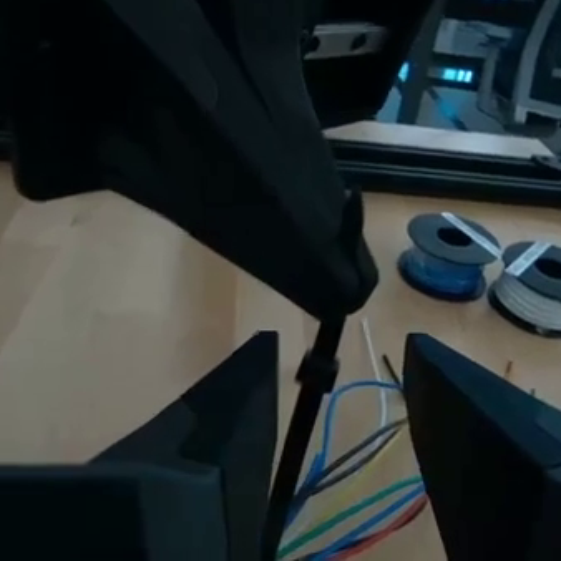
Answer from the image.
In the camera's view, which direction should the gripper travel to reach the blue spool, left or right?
right

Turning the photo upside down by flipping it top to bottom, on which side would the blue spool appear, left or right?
right

